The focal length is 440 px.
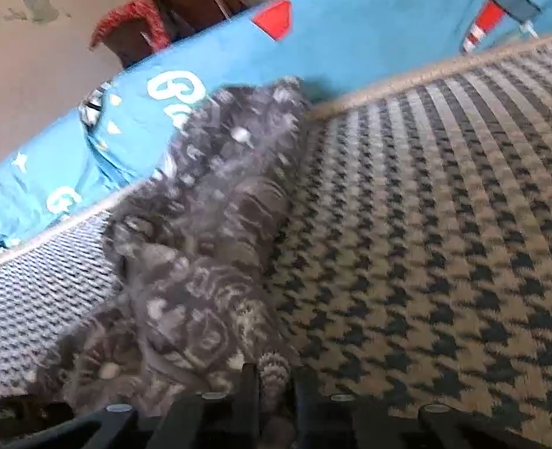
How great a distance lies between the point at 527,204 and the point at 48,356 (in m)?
0.367

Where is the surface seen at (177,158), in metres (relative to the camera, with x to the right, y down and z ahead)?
(-0.103, -0.071, 0.450)

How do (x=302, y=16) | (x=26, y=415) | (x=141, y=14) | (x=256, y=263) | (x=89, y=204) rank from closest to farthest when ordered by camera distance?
(x=26, y=415) → (x=256, y=263) → (x=302, y=16) → (x=89, y=204) → (x=141, y=14)

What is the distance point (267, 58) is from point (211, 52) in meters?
0.083

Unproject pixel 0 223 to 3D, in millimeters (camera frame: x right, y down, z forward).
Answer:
(-564, -17, 769)

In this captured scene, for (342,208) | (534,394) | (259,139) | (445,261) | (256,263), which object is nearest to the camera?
(534,394)

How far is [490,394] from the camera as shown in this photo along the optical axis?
0.526ft

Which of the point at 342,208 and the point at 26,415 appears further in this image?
the point at 342,208

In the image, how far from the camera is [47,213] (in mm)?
730

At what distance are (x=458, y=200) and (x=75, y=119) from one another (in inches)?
24.35

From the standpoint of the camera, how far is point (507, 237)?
231 millimetres

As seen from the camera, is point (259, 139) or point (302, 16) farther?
point (302, 16)

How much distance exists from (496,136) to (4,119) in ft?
5.934

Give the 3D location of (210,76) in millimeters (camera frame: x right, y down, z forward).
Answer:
(-91, -211, 589)

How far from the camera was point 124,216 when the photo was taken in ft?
1.249

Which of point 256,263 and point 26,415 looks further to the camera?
point 256,263

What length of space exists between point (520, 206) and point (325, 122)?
0.311 meters

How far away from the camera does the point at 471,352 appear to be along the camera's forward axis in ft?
0.602

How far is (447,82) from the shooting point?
46.7 cm

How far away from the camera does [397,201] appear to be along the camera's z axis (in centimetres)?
31.9

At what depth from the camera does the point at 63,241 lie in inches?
25.52

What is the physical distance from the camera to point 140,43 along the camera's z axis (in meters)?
1.767

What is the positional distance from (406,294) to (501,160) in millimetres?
143
